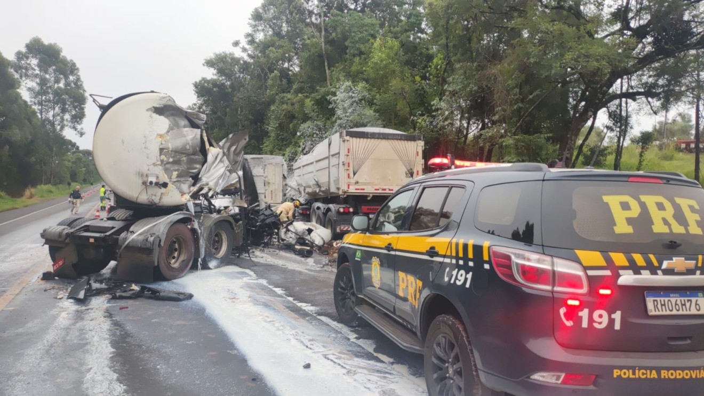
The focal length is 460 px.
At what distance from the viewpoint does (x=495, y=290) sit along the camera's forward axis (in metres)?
2.69

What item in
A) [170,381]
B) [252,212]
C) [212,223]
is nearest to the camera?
[170,381]

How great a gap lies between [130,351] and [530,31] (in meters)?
13.8

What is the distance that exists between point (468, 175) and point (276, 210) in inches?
486

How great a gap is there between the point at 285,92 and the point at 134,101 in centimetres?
3230

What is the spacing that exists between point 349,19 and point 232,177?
25.2 metres

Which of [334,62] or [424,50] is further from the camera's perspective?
[334,62]

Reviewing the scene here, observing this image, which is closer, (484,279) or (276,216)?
(484,279)

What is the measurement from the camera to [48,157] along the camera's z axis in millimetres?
49312

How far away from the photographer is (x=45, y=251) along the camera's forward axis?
11.6 metres

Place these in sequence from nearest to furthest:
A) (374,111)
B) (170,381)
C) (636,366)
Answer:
(636,366)
(170,381)
(374,111)

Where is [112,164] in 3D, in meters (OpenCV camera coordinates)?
(-4.14, -0.59, 7.90)

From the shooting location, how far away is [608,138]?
1784cm

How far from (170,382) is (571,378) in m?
3.11

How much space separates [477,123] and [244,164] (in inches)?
412

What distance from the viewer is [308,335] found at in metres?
5.10

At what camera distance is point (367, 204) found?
13906mm

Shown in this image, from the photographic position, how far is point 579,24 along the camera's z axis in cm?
1416

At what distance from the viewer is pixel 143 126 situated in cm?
795

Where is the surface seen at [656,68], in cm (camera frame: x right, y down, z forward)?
(941, -402, 1413)

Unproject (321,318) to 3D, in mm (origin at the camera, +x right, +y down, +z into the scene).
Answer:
(-384, 1539, 5824)

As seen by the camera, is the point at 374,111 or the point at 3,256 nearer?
the point at 3,256

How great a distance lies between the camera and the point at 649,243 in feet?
8.49
